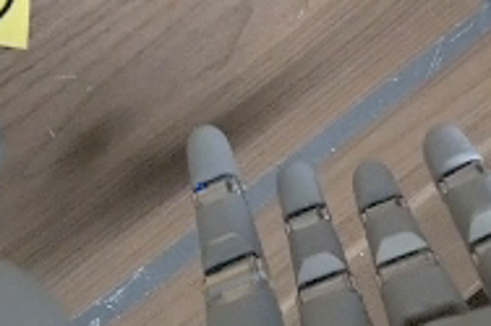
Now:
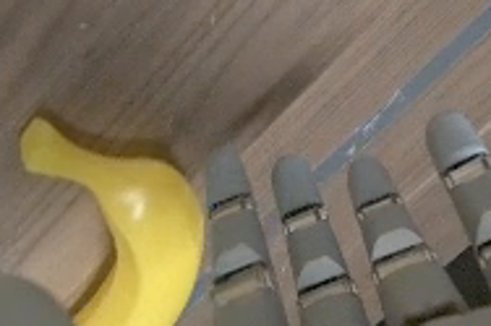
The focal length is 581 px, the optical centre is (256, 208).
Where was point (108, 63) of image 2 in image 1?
out of view
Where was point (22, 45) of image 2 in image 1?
out of view
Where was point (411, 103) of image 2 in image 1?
[162, 282]
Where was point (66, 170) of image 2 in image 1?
out of view
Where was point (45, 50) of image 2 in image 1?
out of view
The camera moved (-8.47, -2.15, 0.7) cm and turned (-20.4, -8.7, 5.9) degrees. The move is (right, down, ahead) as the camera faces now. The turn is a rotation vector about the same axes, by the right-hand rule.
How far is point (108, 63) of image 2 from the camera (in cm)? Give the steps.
Same point in image 1: out of view, so can't triangulate
Estimated depth ≈ 18.7 cm
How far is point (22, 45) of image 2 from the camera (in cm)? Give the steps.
Same point in image 1: out of view, so can't triangulate
Estimated depth ≈ 16.7 cm
